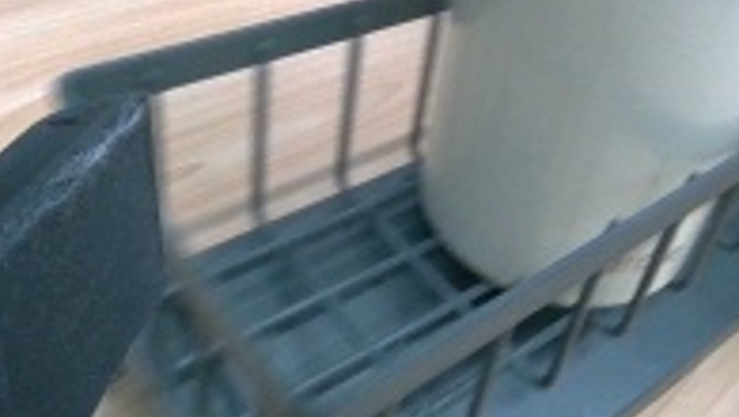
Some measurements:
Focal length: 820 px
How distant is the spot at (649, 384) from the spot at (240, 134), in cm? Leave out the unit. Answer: 17.2
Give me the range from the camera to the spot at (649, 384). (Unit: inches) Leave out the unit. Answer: 9.0
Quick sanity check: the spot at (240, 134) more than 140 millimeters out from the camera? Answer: Yes.
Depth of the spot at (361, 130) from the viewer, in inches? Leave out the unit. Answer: 12.8
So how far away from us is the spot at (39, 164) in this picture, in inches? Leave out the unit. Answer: 3.1
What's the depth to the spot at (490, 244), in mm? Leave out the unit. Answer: 206
